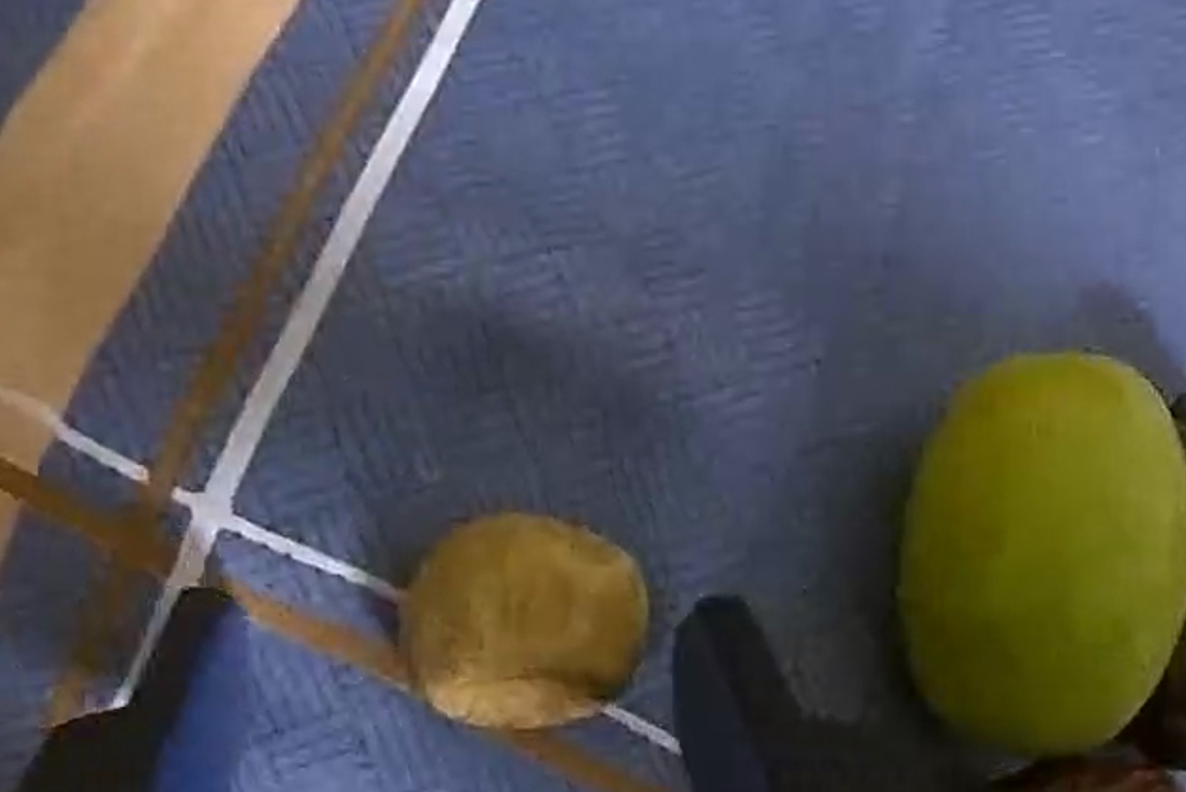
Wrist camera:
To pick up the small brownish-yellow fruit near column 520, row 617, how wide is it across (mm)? 26 millimeters.
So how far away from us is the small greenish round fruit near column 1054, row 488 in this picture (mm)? 119 millimeters.
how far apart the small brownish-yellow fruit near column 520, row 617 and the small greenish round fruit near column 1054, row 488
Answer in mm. 63 millimeters.
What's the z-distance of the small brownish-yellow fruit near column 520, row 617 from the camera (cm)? 11.7 centimeters.
